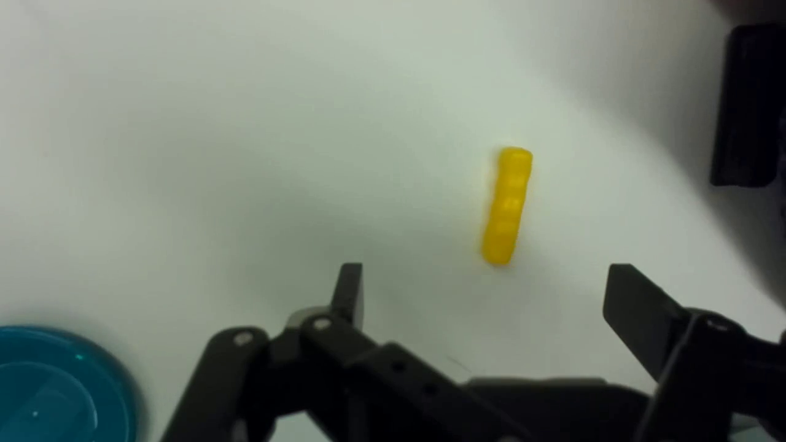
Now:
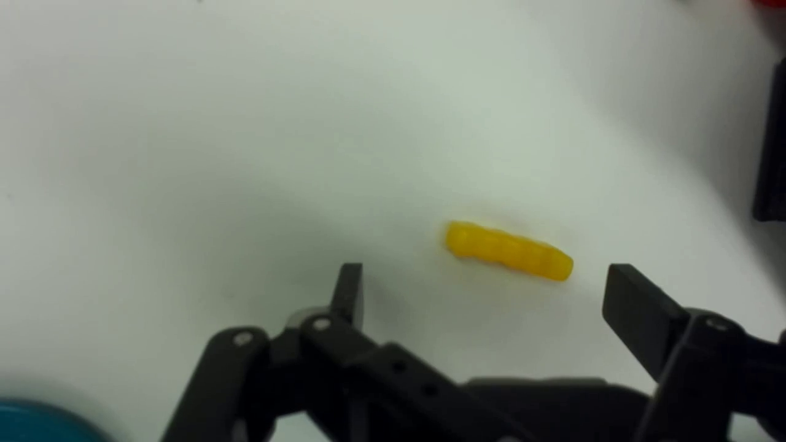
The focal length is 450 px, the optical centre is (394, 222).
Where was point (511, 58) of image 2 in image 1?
[467, 33]
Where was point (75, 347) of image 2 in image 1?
[93, 287]
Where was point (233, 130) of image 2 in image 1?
[222, 100]
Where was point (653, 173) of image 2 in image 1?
[608, 140]
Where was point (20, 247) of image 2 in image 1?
[48, 199]
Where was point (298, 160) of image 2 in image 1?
[278, 126]
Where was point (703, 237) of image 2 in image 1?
[662, 202]
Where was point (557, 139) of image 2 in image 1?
[514, 108]
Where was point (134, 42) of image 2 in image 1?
[138, 25]
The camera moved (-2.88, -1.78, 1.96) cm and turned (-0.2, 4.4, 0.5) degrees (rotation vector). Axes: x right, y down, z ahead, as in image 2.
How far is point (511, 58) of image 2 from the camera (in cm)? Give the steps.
Same point in image 1: (467, 33)
Lens distortion: small
Without the rotation = (467, 33) rotated by (0.2, -4.4, -0.5) degrees = (430, 32)
Disparity in x = 430 - 511 = -81 px
Pixels from centre = 430 - 394 = 36 px
Depth = (focal length × move right - pixels from centre × move ahead) / disparity = (450 × (-2.88) - 36 × 1.96) / (-81) = (-1296 - 70.56) / (-81) = -1366.56 / (-81) = 16.9 cm
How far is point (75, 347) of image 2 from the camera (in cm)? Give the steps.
Same point in image 1: (93, 287)
Lens distortion: small
Without the rotation = (93, 287) rotated by (0.2, -4.4, -0.5) degrees = (41, 292)
Disparity in y = 292 - 347 = -55 px
Pixels from centre = 292 - 222 = 70 px
Depth = (focal length × move down - pixels from centre × move ahead) / disparity = (450 × (-1.78) - 70 × 1.96) / (-55) = (-801 - 137.2) / (-55) = -938.2 / (-55) = 17.1 cm
